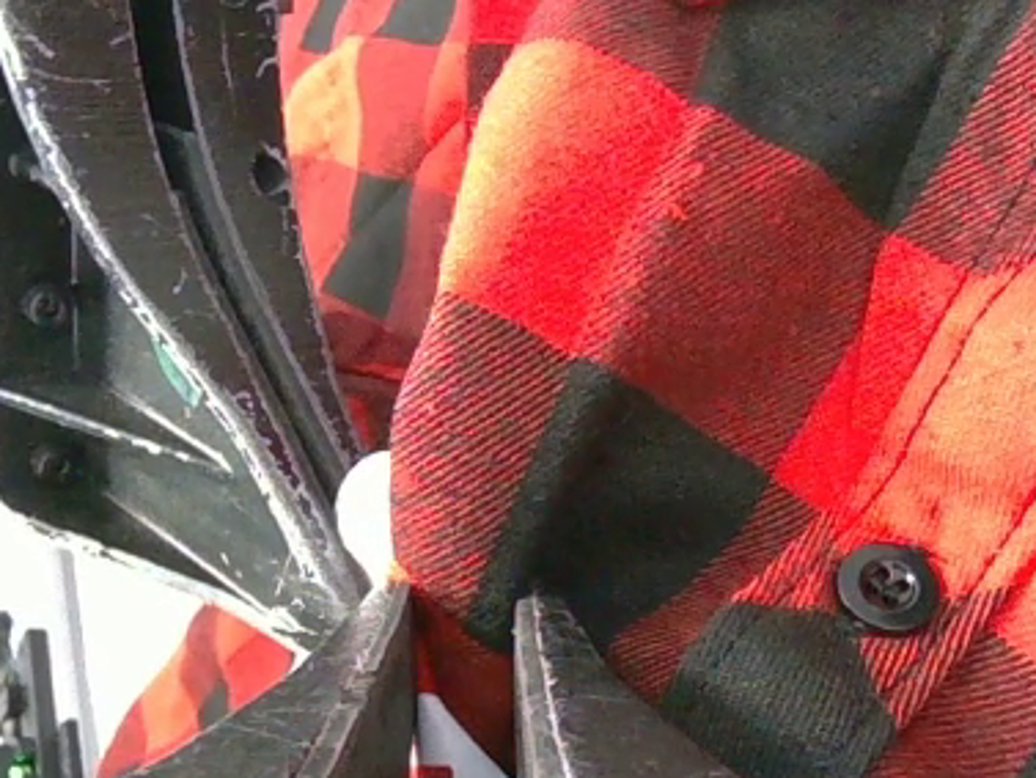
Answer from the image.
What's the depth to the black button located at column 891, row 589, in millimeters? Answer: 129 millimeters from the camera.
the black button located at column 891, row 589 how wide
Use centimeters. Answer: Around 1.2 centimeters, I'd say.
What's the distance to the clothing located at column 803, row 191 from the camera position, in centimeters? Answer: I'd say 14.3 centimeters.
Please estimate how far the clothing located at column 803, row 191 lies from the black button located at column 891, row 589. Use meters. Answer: Looks like 0.053 meters.
